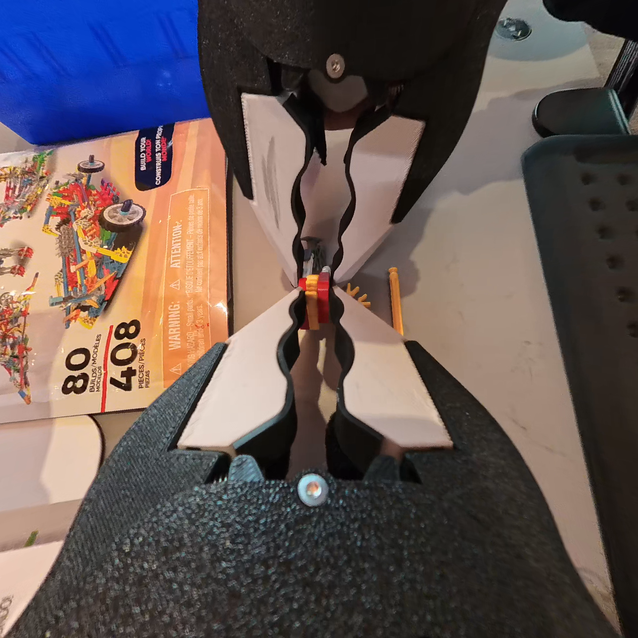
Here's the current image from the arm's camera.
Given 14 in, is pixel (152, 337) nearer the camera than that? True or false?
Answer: True.
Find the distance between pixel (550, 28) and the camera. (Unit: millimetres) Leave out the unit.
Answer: 260
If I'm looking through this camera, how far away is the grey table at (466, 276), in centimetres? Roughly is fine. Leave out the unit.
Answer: 19
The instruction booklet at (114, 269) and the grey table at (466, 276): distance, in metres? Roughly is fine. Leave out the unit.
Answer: 0.26
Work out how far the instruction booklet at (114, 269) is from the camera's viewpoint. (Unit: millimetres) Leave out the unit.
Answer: 203
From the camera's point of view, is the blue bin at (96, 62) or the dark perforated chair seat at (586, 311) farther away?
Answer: blue bin
